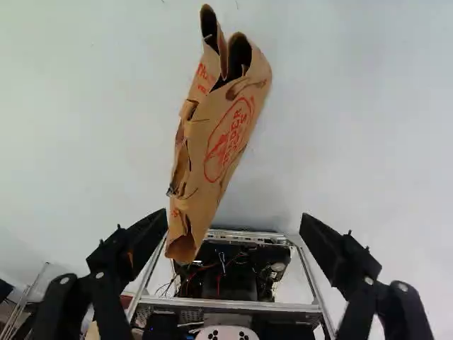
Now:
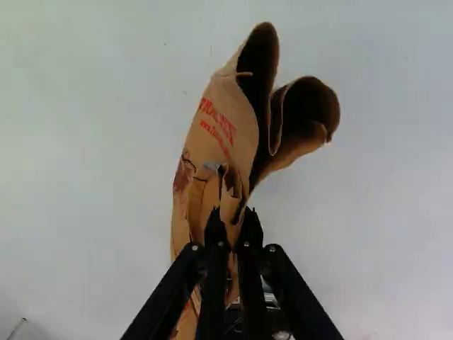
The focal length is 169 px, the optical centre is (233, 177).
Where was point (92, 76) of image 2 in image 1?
out of view
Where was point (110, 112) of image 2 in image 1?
[71, 31]
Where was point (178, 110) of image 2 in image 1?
[152, 20]
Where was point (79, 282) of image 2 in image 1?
[88, 227]
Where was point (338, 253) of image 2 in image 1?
[339, 193]
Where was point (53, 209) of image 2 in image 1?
[41, 157]
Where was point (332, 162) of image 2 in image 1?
[345, 87]
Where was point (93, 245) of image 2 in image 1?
[92, 192]
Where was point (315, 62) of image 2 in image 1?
out of view
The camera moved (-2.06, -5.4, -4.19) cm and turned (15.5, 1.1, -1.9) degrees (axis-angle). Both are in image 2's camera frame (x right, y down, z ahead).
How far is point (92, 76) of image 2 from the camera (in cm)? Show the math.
Same point in image 1: out of view, so can't triangulate
Depth ≈ 46.4 cm
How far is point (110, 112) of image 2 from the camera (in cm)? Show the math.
Same point in image 1: (71, 31)
Lens distortion: too large to triangulate
Depth ≈ 49.2 cm
